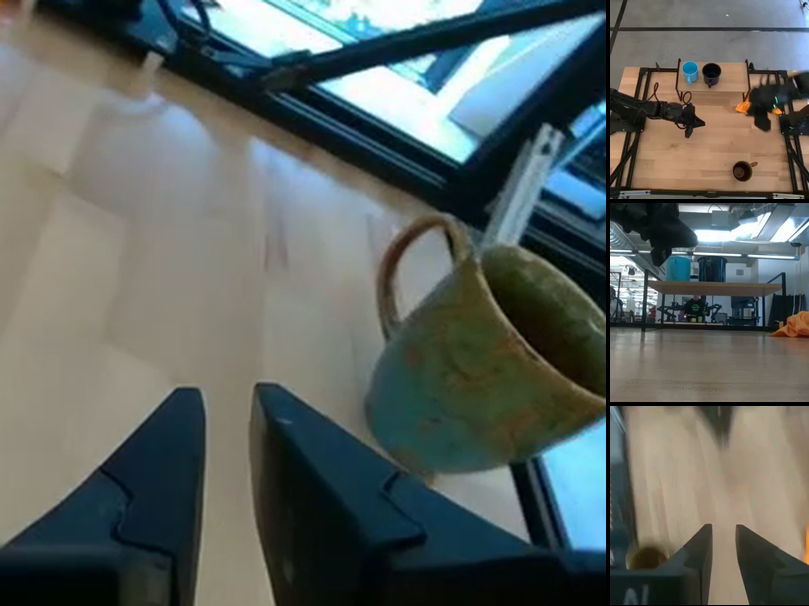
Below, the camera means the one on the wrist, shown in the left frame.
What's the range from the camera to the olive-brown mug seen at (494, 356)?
33.2cm.

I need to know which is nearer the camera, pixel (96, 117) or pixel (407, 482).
Pixel (407, 482).

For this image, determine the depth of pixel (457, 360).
34.6cm.

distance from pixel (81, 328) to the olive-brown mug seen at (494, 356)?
19.8cm.

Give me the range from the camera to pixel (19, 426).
27.3cm.

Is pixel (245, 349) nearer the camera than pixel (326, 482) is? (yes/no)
No.

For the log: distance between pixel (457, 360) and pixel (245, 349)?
11.5cm.

